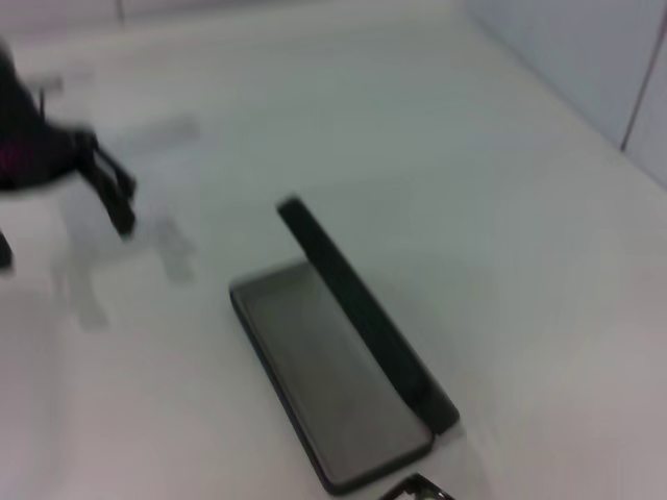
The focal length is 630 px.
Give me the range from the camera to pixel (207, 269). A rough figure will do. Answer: About 45cm
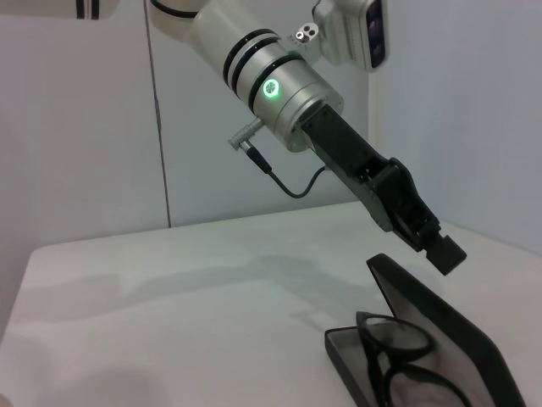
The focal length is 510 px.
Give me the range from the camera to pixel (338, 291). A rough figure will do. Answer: About 57cm
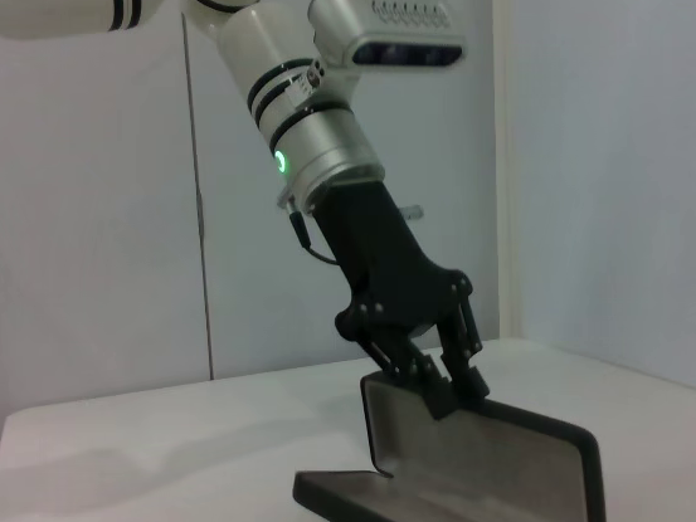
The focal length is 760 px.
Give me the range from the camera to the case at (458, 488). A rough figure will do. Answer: About 43cm
